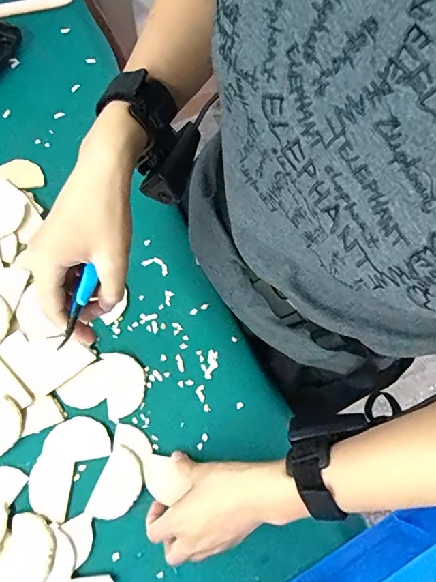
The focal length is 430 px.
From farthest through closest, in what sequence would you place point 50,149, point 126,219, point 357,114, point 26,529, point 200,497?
point 50,149 > point 26,529 > point 200,497 > point 126,219 > point 357,114

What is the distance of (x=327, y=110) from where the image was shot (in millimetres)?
185

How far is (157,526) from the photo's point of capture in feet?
1.335

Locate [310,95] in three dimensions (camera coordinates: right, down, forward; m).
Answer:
(0.041, -0.088, 0.187)

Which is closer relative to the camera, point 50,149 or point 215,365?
point 215,365

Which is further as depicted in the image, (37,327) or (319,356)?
(37,327)

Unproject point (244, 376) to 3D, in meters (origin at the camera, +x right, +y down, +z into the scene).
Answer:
(0.029, 0.096, 0.495)

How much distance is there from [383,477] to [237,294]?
17.6cm

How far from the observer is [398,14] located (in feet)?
0.494

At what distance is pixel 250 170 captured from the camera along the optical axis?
261 mm

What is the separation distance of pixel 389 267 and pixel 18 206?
459 mm

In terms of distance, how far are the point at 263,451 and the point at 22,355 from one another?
281 millimetres

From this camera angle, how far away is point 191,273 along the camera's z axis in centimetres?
51.9

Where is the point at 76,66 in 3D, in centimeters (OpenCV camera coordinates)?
(-20.5, -32.6, 58.8)

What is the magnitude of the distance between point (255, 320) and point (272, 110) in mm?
224

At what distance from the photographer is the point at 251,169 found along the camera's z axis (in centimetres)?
25.9

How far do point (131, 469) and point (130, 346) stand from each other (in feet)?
0.417

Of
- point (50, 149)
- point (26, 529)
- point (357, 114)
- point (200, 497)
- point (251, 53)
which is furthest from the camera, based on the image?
point (50, 149)

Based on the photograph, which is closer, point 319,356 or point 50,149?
point 319,356

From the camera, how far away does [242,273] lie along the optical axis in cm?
37.9

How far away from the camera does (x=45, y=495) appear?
0.447 metres

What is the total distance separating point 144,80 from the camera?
284mm

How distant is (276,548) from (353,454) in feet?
0.633
